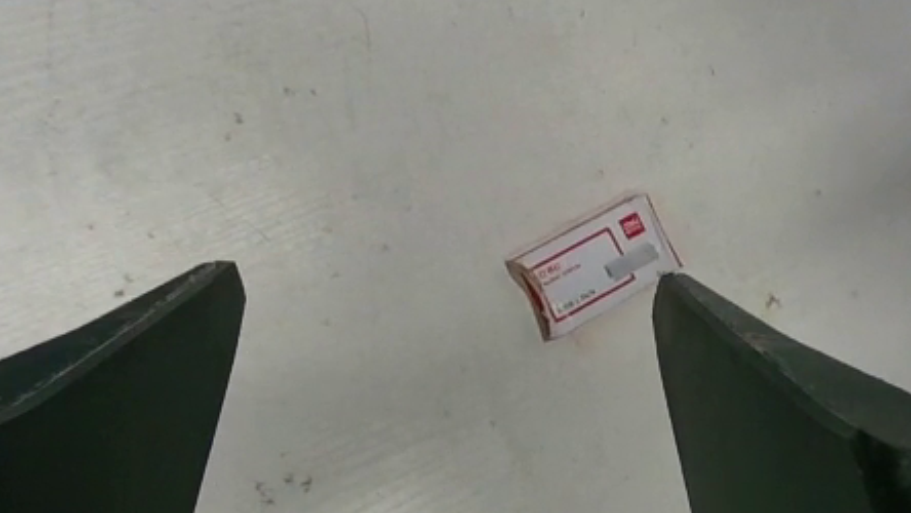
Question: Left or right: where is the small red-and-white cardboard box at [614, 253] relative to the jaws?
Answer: To center on the small red-and-white cardboard box, the arm must translate right.

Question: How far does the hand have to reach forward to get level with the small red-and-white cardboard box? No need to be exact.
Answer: In the pointing direction, the distance still to close between the jaws and the small red-and-white cardboard box is 13 centimetres.

